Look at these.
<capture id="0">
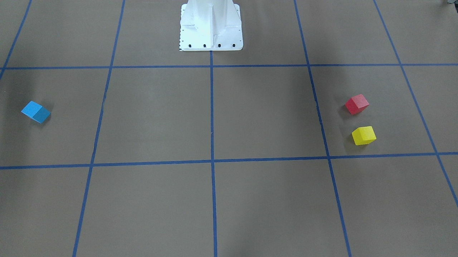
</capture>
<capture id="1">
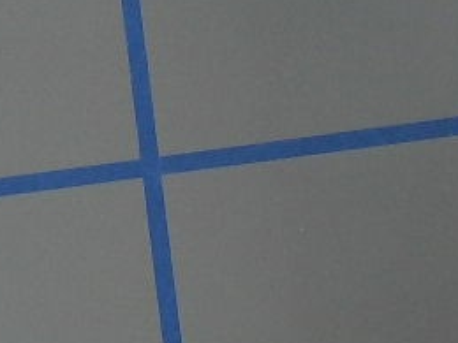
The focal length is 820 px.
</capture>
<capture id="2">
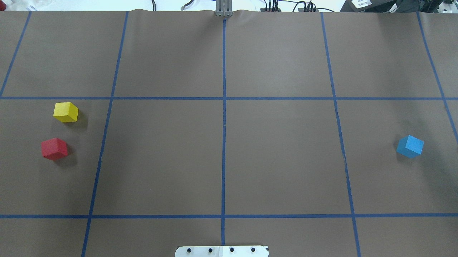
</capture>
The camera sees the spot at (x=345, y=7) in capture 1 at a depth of four hundred seventy-nine millimetres.
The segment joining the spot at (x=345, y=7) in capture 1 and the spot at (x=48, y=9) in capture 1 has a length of one hundred sixty-nine millimetres.
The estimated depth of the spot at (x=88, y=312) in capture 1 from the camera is four hundred thirty-five millimetres.
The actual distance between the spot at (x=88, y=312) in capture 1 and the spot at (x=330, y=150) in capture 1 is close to one hundred sixty millimetres.
